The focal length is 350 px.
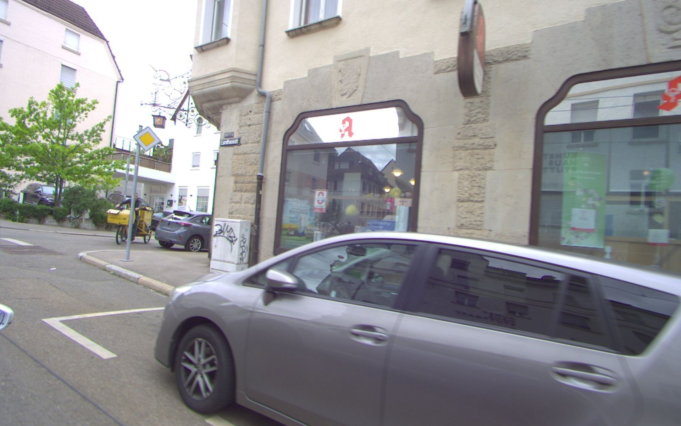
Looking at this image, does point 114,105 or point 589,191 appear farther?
point 114,105

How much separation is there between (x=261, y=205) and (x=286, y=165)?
0.96 m

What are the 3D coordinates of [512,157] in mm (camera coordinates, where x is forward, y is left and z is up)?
(5010, -2437, 893)

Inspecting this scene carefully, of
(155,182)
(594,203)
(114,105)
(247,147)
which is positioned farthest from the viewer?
(114,105)

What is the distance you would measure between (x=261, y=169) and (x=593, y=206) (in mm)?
5742

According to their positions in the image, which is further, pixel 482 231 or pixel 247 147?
pixel 247 147

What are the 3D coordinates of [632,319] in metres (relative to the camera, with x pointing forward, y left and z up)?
(2.71, -2.25, -0.72)

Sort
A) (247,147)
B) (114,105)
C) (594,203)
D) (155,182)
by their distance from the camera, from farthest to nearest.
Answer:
(114,105) → (155,182) → (247,147) → (594,203)

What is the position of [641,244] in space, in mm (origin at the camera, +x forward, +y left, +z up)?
(4552, -3888, -276)

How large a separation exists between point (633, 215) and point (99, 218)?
20319mm

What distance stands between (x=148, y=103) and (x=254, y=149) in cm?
339

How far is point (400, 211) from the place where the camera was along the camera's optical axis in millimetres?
5875

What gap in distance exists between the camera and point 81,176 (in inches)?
740

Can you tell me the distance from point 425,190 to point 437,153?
582mm

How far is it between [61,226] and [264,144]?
1457cm

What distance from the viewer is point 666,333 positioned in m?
2.59

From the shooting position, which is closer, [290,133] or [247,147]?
[290,133]

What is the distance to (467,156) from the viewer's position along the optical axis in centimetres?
530

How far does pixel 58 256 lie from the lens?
26.2 ft

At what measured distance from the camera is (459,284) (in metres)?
2.91

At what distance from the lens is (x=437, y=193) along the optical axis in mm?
5512

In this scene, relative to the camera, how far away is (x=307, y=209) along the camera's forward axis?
7351 mm

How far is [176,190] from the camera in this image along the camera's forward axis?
3013cm
